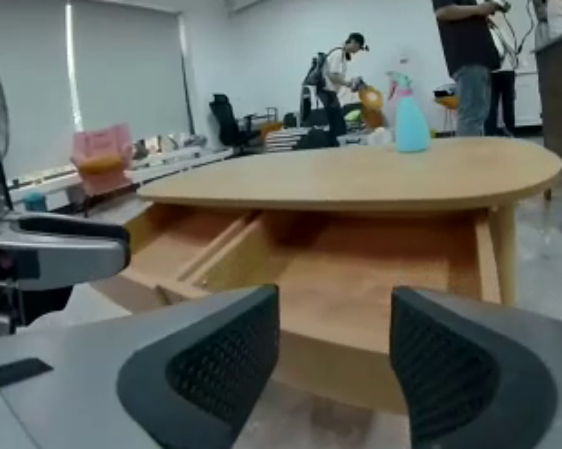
- Depth of the surface at [351, 17] from the viewer? Report lengths in m. Return JSON.
- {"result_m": 2.94}
- How far away from the viewer does the surface at [264, 55] sit? Report lengths in m. Return JSON.
- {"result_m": 3.91}
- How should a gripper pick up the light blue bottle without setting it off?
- Grip it gently around the body, keep it upright and avoid squeezing the trigger.
- The surface at [99, 4] — depth? Report lengths in m. Return JSON.
- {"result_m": 2.51}
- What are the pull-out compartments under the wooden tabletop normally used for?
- Storing small items
- What's the camera depth reading for the open drawer at [359, 279]? Report lengths in m. Return JSON.
- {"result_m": 0.36}
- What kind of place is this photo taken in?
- An indoor room with white walls
